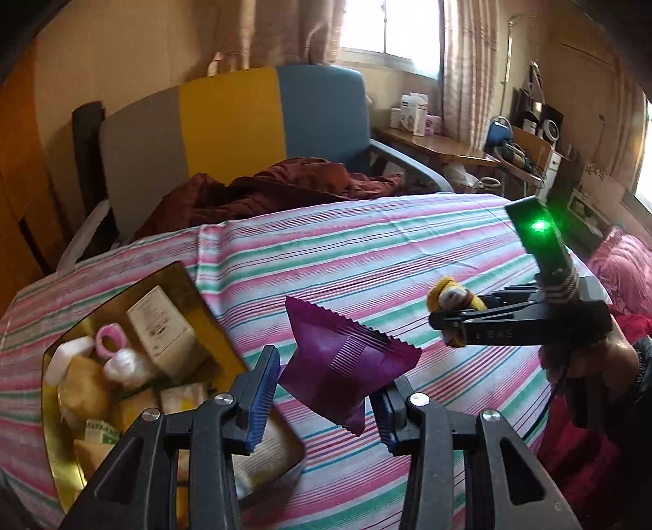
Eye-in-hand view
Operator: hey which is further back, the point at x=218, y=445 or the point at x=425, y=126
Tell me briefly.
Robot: the point at x=425, y=126
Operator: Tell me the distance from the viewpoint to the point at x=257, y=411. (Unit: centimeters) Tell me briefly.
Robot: I'd say 7.5 centimetres.
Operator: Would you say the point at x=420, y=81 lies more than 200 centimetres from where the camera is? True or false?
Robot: False.
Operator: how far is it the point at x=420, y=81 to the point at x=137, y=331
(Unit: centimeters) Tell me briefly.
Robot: I'd say 171.2 centimetres.
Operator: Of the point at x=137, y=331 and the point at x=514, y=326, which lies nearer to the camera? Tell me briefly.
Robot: The point at x=514, y=326 sits closer.
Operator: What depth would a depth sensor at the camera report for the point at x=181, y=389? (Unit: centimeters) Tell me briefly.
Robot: It's 20.0 centimetres away.
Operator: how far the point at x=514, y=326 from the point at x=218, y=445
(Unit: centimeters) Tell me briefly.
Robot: They're about 18.0 centimetres apart.
